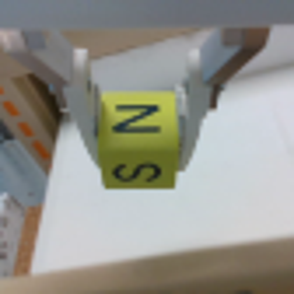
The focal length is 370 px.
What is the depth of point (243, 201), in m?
0.273
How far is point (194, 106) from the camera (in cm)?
16.1
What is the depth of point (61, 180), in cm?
34.0
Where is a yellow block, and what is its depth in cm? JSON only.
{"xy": [138, 145], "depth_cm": 17.1}
